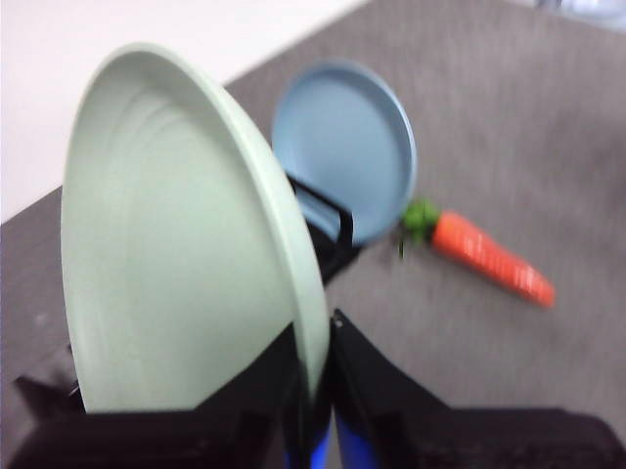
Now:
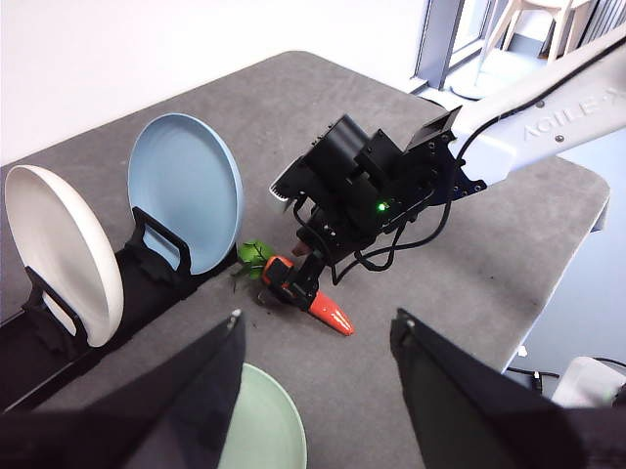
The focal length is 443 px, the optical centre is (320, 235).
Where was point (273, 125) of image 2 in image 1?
[405, 64]
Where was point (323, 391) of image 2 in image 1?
[527, 372]
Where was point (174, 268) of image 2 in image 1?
[332, 235]
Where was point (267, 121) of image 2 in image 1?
[398, 60]
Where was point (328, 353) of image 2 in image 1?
[524, 327]
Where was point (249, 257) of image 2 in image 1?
[412, 220]
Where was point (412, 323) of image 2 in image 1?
on the gripper
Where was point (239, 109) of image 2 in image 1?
[363, 51]
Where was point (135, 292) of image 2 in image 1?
hidden
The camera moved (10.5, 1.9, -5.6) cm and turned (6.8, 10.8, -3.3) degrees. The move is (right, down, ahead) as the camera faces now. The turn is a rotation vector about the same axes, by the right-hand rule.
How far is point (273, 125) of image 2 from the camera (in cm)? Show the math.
In image 1: (405, 64)
Lens distortion: small
Without the rotation = (405, 64) rotated by (-6.8, -10.8, 3.3) degrees = (327, 127)
Disparity in x = 327 − 273 = 54 px
Pixels from centre = 327 − 320 = 7 px
Depth = (focal length × move right − pixels from centre × move ahead) ÷ disparity = (443 × 10.5 − 7 × (-5.6)) ÷ 54 = (4651.5 − (-39.2)) ÷ 54 = 4690.7 ÷ 54 = 86.9 cm
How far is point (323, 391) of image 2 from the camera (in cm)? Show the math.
In image 1: (527, 372)
Lens distortion: small
Without the rotation = (527, 372) rotated by (-6.8, -10.8, 3.3) degrees = (430, 430)
Disparity in x = 430 − 323 = 107 px
Pixels from centre = 430 − 320 = 110 px
Depth = (focal length × move right − pixels from centre × move ahead) ÷ disparity = (443 × 10.5 − 110 × (-5.6)) ÷ 107 = (4651.5 − (-616)) ÷ 107 = 5267.5 ÷ 107 = 49.2 cm
